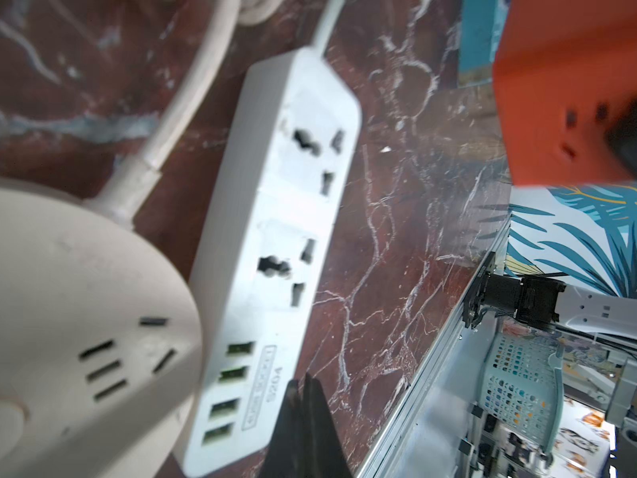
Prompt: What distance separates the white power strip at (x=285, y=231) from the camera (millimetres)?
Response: 109

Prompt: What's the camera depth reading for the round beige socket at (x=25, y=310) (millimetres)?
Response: 55

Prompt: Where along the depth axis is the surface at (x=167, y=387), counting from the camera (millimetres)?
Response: 83

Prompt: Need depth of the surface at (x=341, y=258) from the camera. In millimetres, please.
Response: 197

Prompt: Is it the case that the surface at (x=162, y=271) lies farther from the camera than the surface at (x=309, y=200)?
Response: nope

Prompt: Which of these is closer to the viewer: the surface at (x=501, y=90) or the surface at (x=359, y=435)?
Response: surface at (x=501, y=90)

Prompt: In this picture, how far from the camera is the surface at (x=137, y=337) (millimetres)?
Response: 74

